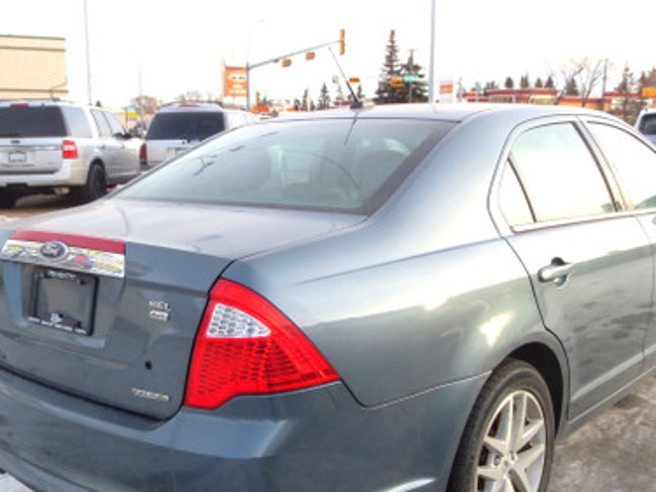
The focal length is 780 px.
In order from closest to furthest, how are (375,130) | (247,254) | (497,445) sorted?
(247,254), (497,445), (375,130)

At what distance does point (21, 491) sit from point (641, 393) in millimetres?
3307

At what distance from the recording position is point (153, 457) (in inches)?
81.6

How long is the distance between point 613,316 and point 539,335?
71 cm

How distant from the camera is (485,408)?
2480 millimetres

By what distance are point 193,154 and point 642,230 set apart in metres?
2.10

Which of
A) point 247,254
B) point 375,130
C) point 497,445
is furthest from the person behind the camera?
point 375,130

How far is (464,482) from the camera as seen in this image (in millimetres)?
2442

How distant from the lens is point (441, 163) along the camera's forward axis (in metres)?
2.73

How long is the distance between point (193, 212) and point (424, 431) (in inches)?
42.9

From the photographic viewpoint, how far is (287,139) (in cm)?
334

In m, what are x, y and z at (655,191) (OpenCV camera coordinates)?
(1.66, -0.27, 4.02)

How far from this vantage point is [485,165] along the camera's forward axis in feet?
9.38

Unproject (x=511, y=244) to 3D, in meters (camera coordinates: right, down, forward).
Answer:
(0.64, 0.00, 2.73)

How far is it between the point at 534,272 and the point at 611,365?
85 cm

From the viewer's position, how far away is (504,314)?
255 cm

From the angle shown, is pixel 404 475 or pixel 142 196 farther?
pixel 142 196

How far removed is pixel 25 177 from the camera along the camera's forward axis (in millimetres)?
13421

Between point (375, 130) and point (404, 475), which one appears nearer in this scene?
point (404, 475)

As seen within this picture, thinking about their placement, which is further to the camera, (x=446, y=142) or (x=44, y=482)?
(x=446, y=142)

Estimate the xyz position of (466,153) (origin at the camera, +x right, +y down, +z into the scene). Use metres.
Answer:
(0.49, -0.33, 2.82)

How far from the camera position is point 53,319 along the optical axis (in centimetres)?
241

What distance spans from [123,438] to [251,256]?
0.62 metres
